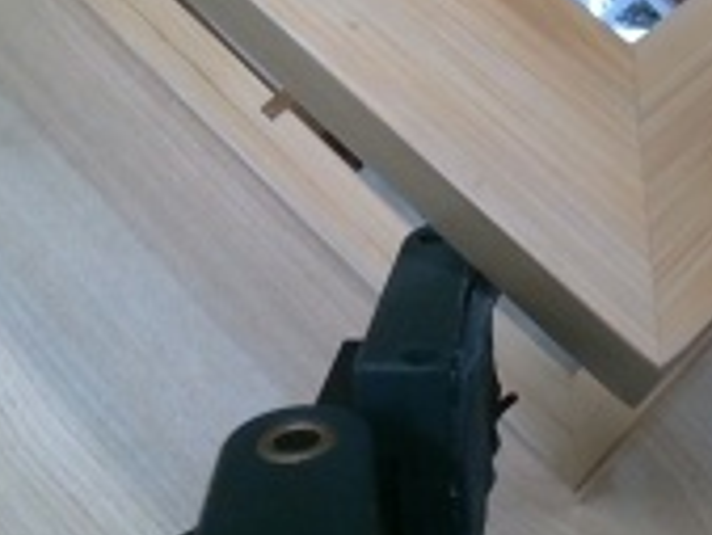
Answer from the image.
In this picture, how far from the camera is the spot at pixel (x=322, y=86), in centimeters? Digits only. 9.2
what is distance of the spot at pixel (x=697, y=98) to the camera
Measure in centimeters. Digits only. 8.3
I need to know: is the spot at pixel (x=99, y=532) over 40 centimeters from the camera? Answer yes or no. no
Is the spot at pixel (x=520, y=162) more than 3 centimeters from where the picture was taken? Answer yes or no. yes
